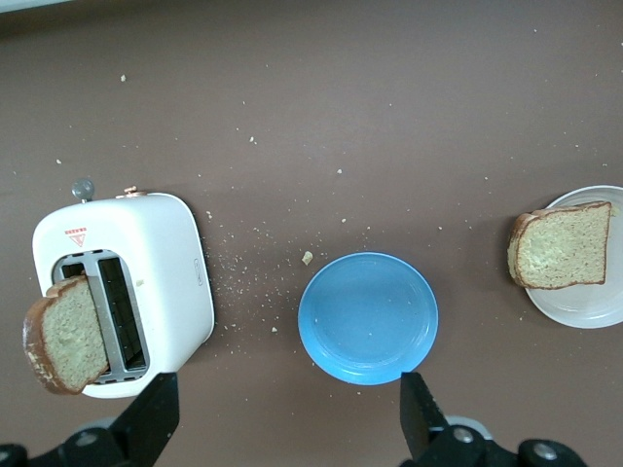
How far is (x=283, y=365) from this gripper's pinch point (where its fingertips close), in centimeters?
43.5

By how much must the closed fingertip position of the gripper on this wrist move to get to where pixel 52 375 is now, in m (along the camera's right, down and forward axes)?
(-0.231, 0.064, 0.179)

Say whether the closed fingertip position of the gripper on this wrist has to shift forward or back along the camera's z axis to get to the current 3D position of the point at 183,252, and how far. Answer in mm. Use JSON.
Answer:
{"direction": "forward", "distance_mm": 316}

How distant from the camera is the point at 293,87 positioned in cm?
51.4

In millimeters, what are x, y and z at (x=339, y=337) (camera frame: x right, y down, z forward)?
(36, 147, 560)

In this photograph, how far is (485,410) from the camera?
570mm

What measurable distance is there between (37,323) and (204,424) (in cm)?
35.1

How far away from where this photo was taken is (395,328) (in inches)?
21.70

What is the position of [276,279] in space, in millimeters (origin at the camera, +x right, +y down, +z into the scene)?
(-56, 62, 557)

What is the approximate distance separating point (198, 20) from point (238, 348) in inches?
18.57

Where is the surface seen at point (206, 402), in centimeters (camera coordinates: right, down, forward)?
(-17.1, 26.1, 59.4)

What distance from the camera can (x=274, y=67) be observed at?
0.512 meters

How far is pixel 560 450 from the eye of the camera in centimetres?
9.2

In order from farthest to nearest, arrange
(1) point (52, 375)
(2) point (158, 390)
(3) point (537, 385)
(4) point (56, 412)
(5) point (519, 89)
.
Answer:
(4) point (56, 412), (3) point (537, 385), (5) point (519, 89), (1) point (52, 375), (2) point (158, 390)

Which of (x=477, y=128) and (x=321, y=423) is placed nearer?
(x=477, y=128)

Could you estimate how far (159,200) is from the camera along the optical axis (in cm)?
47.5

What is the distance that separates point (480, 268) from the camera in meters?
0.538

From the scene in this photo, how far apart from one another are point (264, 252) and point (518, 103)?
40.5 cm

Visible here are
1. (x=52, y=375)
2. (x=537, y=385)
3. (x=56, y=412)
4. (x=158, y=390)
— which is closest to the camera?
(x=158, y=390)

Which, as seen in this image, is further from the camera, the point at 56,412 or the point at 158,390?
the point at 56,412

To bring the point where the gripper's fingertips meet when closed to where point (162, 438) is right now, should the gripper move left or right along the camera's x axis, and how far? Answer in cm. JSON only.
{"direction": "left", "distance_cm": 4.4}

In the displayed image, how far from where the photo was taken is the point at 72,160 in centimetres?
54.5

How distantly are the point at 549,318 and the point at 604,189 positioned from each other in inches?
7.62

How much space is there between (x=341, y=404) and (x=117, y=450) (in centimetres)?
53.2

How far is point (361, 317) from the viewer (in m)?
0.553

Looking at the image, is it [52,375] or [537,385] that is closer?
[52,375]

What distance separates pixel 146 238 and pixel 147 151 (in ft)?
0.632
